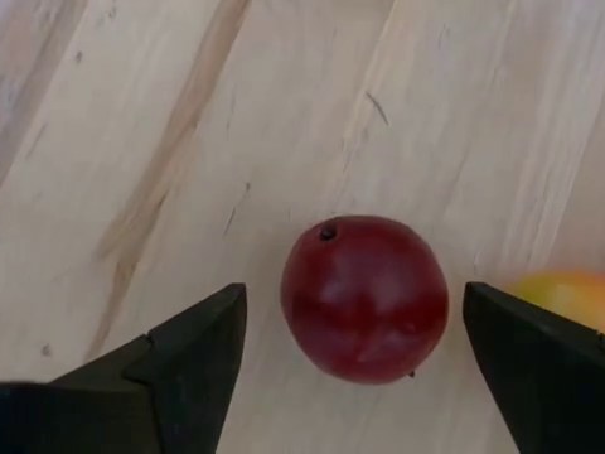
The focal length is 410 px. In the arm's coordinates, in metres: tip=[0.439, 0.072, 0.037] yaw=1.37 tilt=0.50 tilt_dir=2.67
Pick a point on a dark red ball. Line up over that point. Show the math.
Dark red ball: at (364, 285)
Spot straight below the gripper: (354, 297)
Error right in the image ≈ 0.000 m
Error up in the image ≈ 0.003 m
Image right, in the arm's axes = (cos(yaw), sin(yaw)) = (cos(1.37), sin(1.37)) = (0.199, 0.980)
Image up, in the arm's axes = (-sin(yaw), cos(yaw)) = (-0.980, 0.199)
Move = error right × image right + error up × image up = 0.000 × (0.199, 0.980) + 0.003 × (-0.980, 0.199) = (-0.003, 0.001) m
New position = tip + move = (0.439, 0.072) + (-0.003, 0.001) = (0.436, 0.073) m
Length of the move = √((-0.003)² + 0.001²) = 0.003 m
Lined up already (within 0.02 m)? 0.003 < 0.02, so yes
